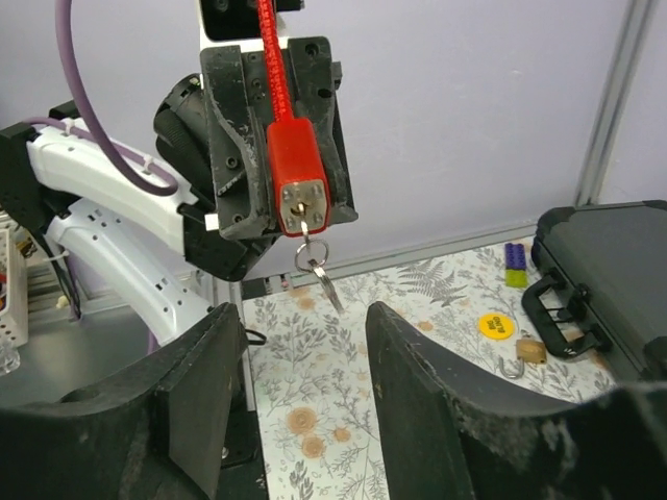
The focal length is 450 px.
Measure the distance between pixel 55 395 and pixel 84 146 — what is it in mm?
433

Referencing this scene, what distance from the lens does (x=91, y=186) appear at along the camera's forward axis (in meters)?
0.400

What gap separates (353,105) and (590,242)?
411 mm

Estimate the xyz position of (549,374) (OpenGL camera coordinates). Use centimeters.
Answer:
(28.6, -16.6, -61.3)

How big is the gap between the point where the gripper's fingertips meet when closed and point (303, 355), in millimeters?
537

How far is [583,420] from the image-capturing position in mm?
39

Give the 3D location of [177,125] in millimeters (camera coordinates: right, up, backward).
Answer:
(-112, 89, -316)

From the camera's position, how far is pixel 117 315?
30.22 inches

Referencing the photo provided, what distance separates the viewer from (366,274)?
31.84 inches

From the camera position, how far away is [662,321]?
21.33 inches

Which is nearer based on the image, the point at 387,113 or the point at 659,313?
the point at 659,313

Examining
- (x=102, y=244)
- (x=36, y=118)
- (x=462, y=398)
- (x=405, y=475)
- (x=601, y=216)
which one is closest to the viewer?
(x=462, y=398)

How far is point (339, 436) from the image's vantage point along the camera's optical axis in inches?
21.96

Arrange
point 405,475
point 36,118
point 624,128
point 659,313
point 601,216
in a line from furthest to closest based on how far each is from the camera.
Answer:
point 624,128 → point 601,216 → point 659,313 → point 36,118 → point 405,475

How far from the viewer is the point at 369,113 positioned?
2.486ft

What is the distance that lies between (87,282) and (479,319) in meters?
0.677

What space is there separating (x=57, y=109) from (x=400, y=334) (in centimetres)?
45.3

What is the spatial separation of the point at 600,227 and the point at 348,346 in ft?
1.368

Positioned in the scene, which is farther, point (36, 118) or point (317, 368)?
point (317, 368)

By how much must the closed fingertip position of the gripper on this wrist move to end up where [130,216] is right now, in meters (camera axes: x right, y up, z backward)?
(-0.174, 0.051, -0.250)

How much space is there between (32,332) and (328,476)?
0.580 metres

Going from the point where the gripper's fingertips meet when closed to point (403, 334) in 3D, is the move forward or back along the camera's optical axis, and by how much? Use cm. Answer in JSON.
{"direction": "back", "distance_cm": 4.0}

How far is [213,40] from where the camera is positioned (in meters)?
0.257

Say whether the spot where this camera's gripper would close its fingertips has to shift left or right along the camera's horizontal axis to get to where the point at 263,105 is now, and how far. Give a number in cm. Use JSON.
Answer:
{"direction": "left", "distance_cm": 2.4}

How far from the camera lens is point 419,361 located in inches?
3.63

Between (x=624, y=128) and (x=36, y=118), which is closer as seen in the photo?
(x=36, y=118)

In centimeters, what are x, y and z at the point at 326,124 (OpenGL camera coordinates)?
(-0.4, 5.8, -20.8)
